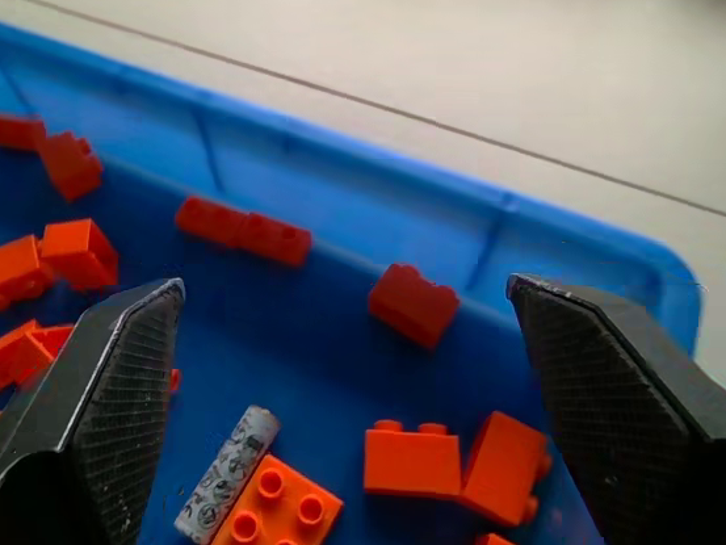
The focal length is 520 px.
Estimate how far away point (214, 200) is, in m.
0.24
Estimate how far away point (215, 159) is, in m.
0.22
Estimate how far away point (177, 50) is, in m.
0.29
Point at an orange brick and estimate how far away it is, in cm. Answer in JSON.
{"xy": [276, 527], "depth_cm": 16.5}
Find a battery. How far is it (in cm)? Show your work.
Pixel: (200, 519)
Endpoints: (189, 537), (267, 411)
Apparent span = √((267 − 189)² + (537 − 411)²) = 148 px
Real span ≈ 4.7 cm
Depth = focal length × real span / apparent span = 520 × 4.7 / 148 = 16.5 cm
